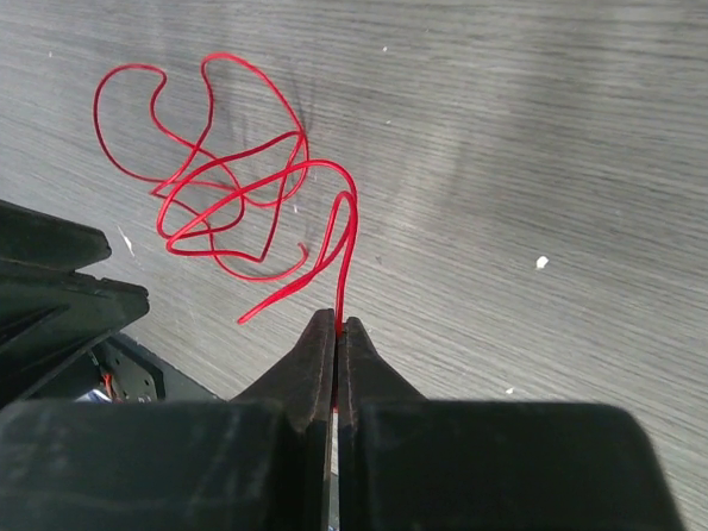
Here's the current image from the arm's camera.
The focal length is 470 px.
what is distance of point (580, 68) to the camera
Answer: 139 millimeters
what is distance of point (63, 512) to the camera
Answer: 30 millimeters
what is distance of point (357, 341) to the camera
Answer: 118 millimeters
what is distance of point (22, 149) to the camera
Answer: 360 millimeters
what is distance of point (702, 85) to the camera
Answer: 126 millimeters
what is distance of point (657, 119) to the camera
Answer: 134 millimeters
